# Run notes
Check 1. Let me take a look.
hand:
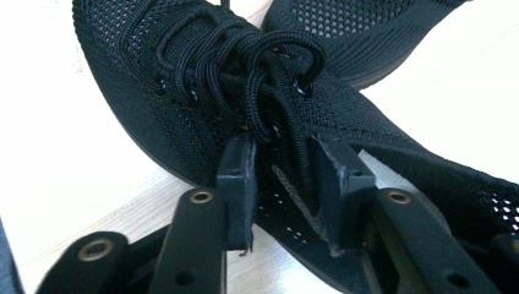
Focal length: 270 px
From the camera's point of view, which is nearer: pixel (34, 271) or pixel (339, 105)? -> pixel (339, 105)
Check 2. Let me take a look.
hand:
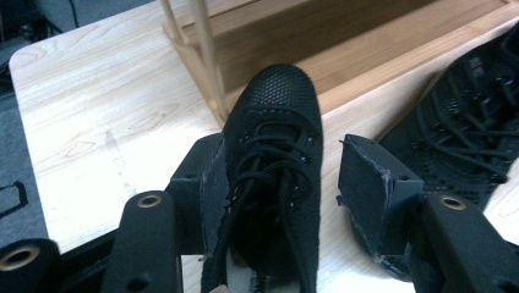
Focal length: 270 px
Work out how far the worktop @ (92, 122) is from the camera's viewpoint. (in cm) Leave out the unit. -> 29.9
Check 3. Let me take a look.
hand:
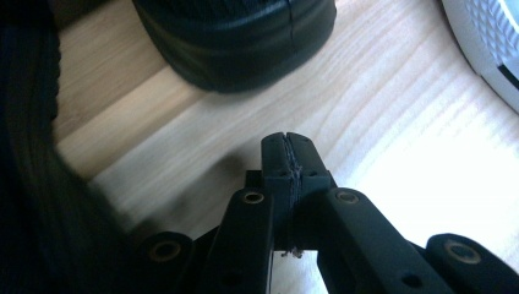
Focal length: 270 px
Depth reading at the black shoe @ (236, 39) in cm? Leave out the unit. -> 9.1
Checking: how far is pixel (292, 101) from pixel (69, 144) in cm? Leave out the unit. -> 11.1
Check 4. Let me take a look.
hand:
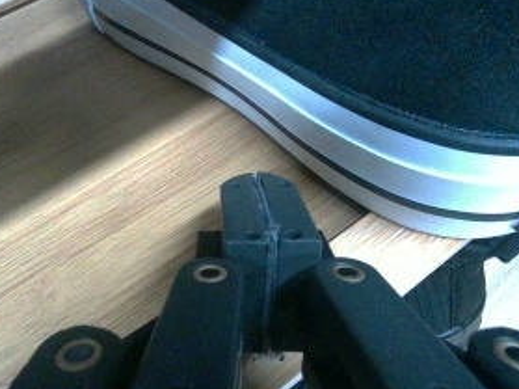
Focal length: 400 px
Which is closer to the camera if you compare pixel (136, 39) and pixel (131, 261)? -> pixel (131, 261)
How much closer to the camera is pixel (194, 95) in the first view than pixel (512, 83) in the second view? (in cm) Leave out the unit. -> 4.6
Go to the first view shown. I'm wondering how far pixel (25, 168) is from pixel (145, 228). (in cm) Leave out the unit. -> 9.3
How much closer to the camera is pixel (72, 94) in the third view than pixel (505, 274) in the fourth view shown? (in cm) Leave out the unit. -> 16.3
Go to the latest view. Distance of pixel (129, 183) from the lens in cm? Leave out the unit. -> 12.5
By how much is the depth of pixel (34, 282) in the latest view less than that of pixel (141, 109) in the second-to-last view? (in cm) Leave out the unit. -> 2.3
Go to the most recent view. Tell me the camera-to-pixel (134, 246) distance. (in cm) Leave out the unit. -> 11.2
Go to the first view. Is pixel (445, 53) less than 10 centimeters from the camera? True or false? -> False.
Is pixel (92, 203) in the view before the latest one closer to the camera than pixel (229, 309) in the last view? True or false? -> False.
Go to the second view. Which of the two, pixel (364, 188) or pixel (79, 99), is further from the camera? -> pixel (79, 99)
